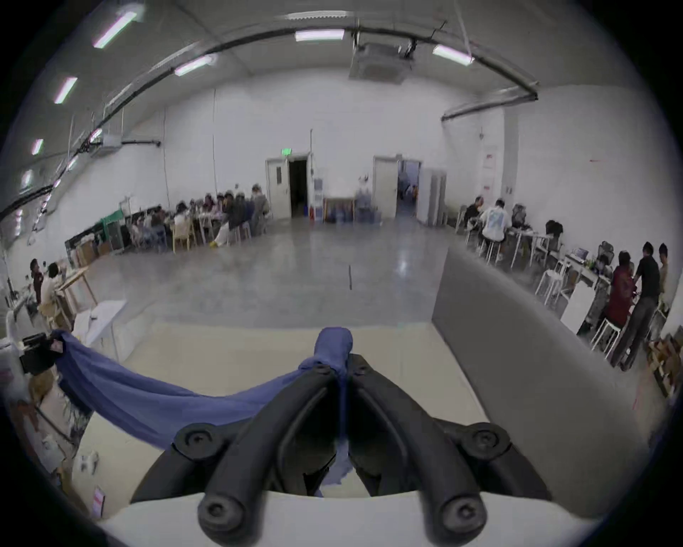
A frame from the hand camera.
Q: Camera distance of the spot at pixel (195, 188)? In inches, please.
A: 227.2
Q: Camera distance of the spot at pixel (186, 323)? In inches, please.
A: 71.8
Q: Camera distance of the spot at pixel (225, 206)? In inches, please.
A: 154.0
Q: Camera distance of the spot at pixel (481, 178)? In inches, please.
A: 234.9
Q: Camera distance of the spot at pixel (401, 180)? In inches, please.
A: 273.9
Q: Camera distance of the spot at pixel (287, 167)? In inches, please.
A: 233.0
